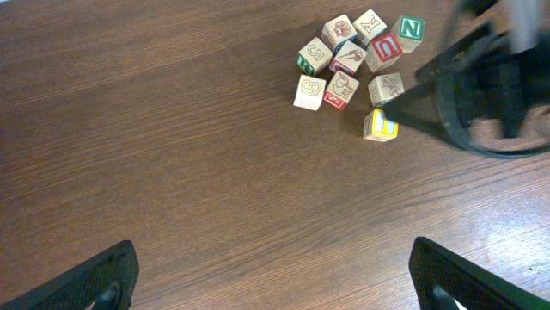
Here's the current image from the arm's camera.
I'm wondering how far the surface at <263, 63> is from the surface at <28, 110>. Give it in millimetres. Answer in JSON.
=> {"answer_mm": 297}
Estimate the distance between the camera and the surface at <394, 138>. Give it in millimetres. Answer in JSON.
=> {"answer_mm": 352}
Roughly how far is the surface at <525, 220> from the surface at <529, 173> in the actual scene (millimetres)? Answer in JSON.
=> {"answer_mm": 59}
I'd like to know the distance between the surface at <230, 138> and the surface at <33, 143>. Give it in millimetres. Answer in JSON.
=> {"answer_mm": 240}
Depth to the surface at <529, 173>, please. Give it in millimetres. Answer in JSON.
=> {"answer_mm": 352}
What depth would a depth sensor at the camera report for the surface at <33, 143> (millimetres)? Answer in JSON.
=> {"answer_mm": 336}
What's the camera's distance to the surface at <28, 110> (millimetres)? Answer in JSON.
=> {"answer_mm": 341}
